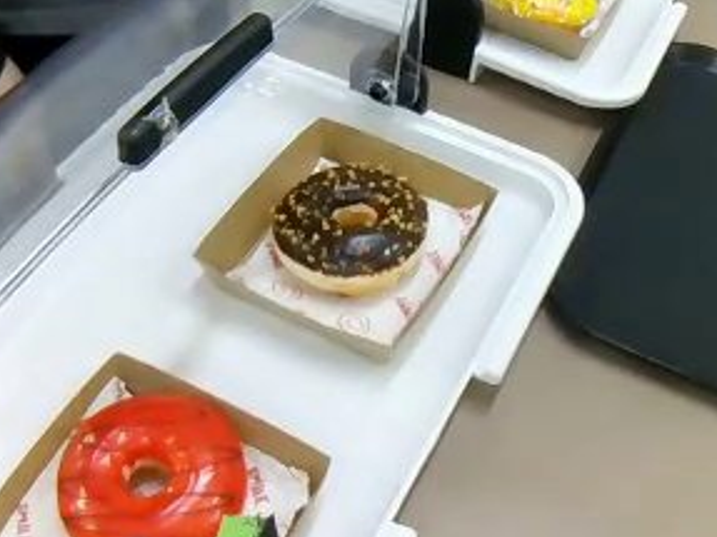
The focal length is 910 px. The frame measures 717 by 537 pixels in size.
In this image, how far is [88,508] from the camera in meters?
0.413

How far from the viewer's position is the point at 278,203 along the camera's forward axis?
546mm

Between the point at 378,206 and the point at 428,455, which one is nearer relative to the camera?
the point at 428,455

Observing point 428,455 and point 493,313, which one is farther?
point 493,313

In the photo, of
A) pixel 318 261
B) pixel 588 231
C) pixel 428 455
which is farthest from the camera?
pixel 588 231

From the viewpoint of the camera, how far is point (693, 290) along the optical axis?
1.833ft

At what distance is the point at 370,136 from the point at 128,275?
17.9 centimetres

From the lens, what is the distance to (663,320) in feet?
1.777

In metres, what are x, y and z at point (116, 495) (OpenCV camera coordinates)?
(-0.118, 0.108, 0.416)

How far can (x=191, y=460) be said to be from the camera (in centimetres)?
42.6

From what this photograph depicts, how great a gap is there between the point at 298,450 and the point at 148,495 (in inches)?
3.06

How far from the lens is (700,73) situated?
0.710 meters

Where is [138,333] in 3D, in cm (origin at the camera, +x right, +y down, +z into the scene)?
(-12.8, 3.7, 51.5)

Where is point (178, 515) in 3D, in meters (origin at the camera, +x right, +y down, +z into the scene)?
(-0.086, 0.115, 0.412)

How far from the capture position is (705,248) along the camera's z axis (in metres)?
0.583

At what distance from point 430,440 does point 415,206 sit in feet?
0.489

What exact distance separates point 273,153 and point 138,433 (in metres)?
0.247

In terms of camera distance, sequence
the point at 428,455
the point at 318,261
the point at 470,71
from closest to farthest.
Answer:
the point at 428,455 < the point at 318,261 < the point at 470,71

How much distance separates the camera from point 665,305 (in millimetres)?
550

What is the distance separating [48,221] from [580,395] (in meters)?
0.318

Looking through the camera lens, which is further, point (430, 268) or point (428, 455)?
point (430, 268)

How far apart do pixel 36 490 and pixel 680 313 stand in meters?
0.395

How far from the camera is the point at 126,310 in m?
0.524
